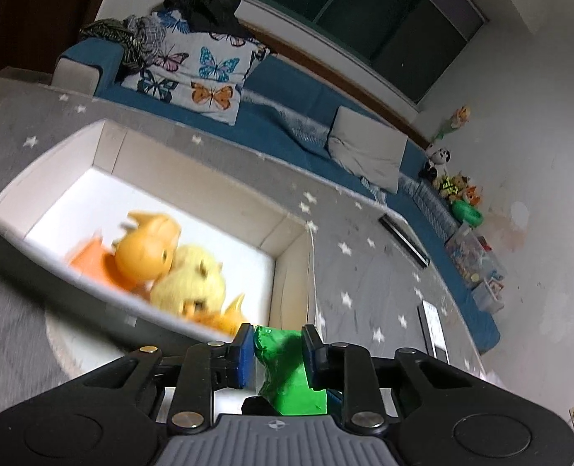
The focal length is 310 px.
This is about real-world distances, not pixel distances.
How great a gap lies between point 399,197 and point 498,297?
1011 millimetres

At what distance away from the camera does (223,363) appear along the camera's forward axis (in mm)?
100

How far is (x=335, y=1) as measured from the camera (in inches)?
80.55

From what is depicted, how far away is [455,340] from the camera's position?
53.0cm

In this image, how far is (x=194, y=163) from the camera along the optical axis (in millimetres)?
323

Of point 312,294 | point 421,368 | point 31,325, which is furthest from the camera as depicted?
point 312,294

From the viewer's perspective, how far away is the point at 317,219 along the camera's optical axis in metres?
0.54

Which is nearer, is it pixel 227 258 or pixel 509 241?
pixel 227 258

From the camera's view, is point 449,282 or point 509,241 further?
point 509,241

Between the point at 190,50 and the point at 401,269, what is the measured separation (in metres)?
1.37

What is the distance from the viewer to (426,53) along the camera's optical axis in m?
2.45

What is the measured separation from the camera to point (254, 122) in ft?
5.35

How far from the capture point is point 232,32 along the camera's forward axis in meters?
1.33

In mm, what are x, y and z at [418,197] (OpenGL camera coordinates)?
(1053, 296, -2299)

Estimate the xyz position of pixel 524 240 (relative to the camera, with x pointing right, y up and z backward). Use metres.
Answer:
(1.651, -0.011, -1.668)

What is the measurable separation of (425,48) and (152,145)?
3.12 meters

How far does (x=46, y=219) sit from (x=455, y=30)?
11.417 feet

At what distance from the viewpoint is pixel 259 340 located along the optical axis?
0.473ft

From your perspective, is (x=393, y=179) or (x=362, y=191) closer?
(x=362, y=191)

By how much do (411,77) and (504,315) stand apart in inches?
91.58

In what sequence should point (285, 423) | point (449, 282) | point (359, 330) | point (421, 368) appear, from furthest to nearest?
1. point (449, 282)
2. point (359, 330)
3. point (421, 368)
4. point (285, 423)

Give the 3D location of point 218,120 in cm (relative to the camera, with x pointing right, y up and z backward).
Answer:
(-33.1, 55.9, -142.1)

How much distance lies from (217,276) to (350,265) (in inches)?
11.41
